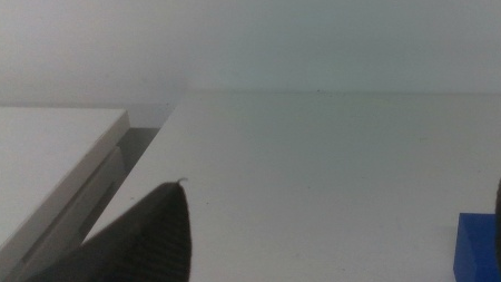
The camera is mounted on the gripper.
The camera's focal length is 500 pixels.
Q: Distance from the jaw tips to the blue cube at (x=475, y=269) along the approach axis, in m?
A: Around 0.151 m to go.
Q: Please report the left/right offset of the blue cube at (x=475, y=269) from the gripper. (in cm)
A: 8.9 cm right, more or less.
